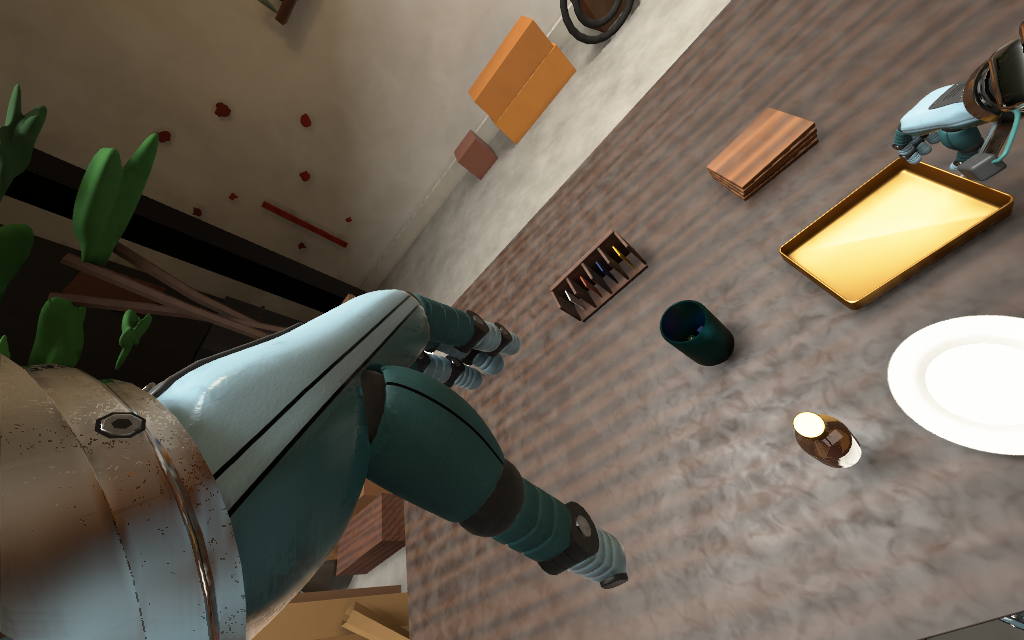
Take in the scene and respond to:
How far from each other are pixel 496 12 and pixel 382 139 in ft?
5.11

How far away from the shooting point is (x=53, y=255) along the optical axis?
11.533 ft

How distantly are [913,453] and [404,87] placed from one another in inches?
162.75

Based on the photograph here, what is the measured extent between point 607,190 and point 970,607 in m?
1.05

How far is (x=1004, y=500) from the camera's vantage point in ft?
1.43

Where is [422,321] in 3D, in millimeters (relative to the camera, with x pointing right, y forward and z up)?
(-27, 109, 0)

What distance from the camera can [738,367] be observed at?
69.3 centimetres

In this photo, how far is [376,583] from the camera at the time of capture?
8.357ft

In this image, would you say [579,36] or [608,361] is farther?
[579,36]

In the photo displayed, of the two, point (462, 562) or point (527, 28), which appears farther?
point (527, 28)

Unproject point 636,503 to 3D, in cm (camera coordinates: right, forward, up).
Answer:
(24.9, 73.4, -36.6)

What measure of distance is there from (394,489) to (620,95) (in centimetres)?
310.8

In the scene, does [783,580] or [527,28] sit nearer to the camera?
[783,580]

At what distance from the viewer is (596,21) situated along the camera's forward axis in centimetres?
286.1

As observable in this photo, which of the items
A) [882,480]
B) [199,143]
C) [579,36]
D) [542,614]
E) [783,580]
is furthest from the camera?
[199,143]

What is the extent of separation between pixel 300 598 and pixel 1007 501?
164.7 centimetres

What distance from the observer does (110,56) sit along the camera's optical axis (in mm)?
2878

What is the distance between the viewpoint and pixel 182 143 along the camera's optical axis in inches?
132.35

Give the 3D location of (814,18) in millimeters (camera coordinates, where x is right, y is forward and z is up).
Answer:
(697, 848, 695)

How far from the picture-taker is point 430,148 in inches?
154.14

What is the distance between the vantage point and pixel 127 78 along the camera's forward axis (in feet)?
9.79

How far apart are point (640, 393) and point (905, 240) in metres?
0.50

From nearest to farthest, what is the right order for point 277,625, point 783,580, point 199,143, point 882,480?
1. point 882,480
2. point 783,580
3. point 277,625
4. point 199,143
